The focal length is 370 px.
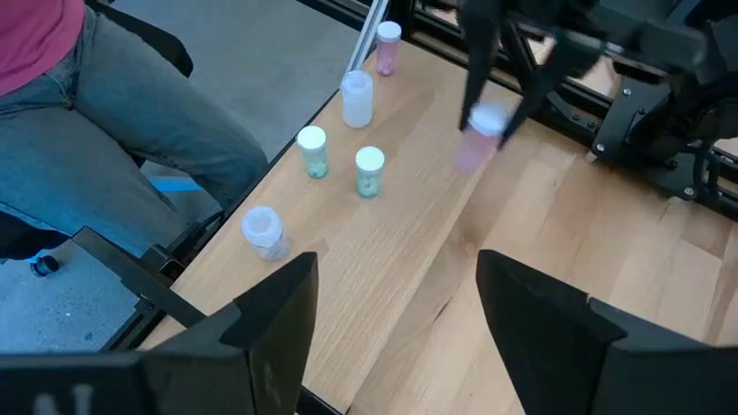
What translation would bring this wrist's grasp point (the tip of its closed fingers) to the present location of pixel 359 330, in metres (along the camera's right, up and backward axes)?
(-0.022, -0.094, -0.226)

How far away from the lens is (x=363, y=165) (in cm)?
33.6

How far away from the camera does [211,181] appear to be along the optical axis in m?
0.903

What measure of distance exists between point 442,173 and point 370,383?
22.7 centimetres

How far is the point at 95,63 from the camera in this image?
2.185 feet

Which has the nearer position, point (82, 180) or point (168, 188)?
point (82, 180)

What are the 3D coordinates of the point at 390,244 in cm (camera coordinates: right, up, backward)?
(1.8, -3.9, -37.1)

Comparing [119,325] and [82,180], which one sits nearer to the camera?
[82,180]

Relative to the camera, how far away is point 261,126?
1.484 metres

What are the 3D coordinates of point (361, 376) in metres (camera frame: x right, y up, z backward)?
(-0.009, -0.148, -0.319)

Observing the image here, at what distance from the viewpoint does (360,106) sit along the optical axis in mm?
395

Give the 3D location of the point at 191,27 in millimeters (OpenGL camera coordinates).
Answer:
(-844, 838, -1715)

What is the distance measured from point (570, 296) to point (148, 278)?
350mm

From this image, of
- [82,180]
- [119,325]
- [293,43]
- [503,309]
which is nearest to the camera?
[503,309]

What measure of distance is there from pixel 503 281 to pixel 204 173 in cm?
89.8

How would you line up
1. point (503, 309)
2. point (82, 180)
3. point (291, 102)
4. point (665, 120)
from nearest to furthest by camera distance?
point (503, 309), point (665, 120), point (82, 180), point (291, 102)

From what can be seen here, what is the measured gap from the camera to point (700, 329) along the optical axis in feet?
1.271

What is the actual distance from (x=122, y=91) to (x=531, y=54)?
722mm

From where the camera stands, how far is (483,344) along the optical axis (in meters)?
0.376

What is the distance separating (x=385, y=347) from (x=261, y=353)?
0.333m

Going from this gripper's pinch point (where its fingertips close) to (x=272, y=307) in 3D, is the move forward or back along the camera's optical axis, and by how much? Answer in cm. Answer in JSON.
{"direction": "back", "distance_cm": 3.9}

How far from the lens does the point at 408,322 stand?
0.383 m

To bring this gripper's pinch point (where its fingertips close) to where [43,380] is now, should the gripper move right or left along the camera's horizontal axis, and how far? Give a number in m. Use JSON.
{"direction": "left", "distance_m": 0.041}

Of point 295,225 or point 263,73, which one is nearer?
point 295,225

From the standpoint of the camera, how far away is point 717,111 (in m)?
0.343

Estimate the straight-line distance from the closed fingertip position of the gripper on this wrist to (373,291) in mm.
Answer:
250

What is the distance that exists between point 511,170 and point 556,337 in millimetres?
422
